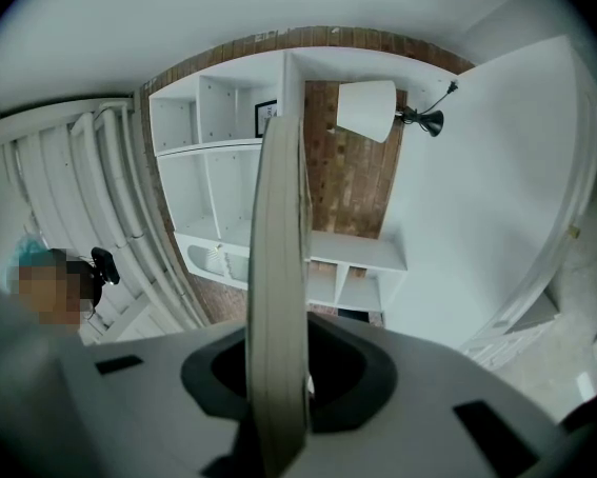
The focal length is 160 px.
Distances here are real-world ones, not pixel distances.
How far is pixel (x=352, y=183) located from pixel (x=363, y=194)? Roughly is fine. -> approx. 0.08 m
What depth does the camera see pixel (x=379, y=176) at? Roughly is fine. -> approx. 0.69 m
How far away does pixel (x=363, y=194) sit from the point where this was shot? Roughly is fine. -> approx. 0.75 m
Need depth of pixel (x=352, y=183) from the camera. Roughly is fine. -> approx. 0.73 m
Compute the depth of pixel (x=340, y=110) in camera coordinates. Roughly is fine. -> approx. 0.41 m
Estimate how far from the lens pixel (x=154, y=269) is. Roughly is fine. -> approx. 1.12 m
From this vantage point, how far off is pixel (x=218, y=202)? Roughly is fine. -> approx. 0.62 m
